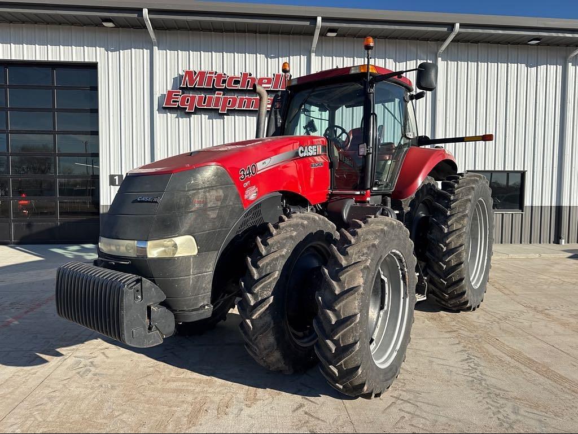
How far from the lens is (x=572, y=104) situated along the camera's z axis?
33.2ft

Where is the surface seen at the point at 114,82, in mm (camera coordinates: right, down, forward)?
(-4029, -3098, 9375)

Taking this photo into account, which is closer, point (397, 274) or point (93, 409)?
point (93, 409)

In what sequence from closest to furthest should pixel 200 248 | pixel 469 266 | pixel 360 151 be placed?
pixel 200 248 < pixel 360 151 < pixel 469 266

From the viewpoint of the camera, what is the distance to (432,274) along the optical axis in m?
4.28

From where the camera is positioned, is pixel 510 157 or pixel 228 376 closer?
pixel 228 376

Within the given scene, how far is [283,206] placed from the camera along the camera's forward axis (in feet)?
11.2

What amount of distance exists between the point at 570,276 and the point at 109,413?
7.06 meters

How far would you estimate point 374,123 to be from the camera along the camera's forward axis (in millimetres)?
3820

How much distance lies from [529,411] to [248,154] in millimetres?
2550

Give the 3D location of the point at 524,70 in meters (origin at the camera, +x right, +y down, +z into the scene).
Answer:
(5.78, -3.60, 10.00)

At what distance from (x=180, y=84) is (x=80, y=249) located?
14.5ft

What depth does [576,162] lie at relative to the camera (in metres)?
10.2

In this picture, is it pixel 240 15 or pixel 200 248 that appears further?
pixel 240 15

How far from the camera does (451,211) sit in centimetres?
425

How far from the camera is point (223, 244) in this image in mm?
2785

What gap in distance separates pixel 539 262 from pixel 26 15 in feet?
38.9

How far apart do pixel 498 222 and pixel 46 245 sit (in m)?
11.1

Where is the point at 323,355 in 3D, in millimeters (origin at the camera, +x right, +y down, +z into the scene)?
(216, 863, 2525)

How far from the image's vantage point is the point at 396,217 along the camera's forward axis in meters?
4.43

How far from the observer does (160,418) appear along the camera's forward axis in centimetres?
255

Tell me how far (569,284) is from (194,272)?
600cm

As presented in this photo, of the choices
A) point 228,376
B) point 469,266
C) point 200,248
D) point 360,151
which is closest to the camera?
point 200,248
